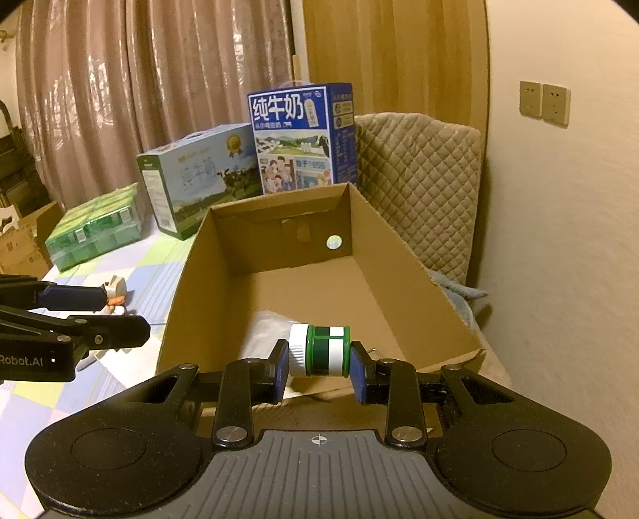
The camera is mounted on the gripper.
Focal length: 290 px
distance from camera to pixel <147, 84>: 111.7 centimeters.
the small green-and-white bottle at <320, 351> z-depth: 13.6 centimeters.
the cardboard box at <376, 248> camera depth: 36.3 centimeters.
pixel <167, 365> range from camera: 18.9 centimeters.
pixel <522, 72> z distance from camera: 46.1 centimeters.
